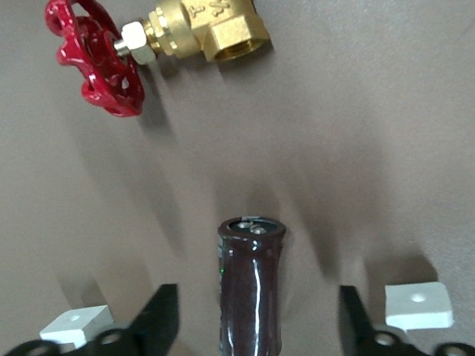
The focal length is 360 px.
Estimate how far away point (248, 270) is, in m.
0.15
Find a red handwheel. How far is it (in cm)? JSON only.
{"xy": [113, 88], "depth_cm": 13.6}
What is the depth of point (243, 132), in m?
0.17
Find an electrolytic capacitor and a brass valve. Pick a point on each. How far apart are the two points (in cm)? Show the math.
Electrolytic capacitor: pixel (251, 244), depth ≈ 14.6 cm
Brass valve: pixel (214, 19), depth ≈ 13.6 cm
Difference across the image ≈ 8.8 cm
Depth difference = 14.6 - 13.6 = 1.0 cm
Straight-line distance = √(difference across the image² + depth difference²) = √(8.8² + 1.0²) = 8.9 cm
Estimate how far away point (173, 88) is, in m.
0.17
